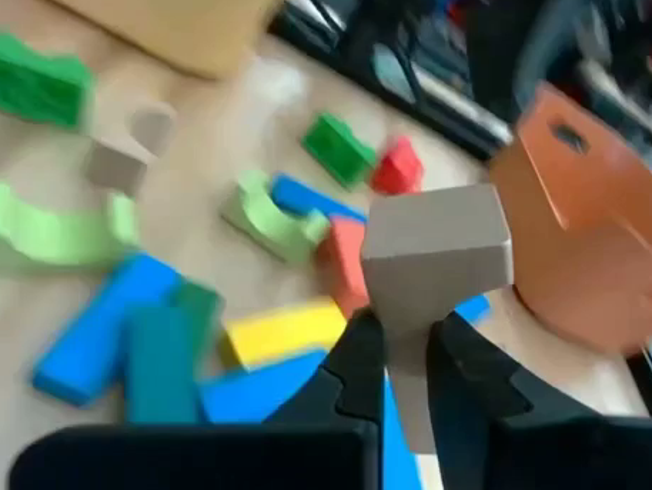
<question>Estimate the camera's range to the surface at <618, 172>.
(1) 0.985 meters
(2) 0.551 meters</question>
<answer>(2) 0.551 meters</answer>
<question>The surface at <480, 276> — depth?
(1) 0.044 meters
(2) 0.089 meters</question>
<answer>(2) 0.089 meters</answer>
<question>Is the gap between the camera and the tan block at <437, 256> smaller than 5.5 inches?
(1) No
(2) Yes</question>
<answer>(2) Yes</answer>
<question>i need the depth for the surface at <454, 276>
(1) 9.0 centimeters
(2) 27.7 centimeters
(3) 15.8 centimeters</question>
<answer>(1) 9.0 centimeters</answer>
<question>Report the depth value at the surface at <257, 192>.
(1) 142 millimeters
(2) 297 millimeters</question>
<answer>(2) 297 millimeters</answer>
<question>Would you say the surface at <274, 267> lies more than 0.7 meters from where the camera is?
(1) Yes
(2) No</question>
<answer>(2) No</answer>
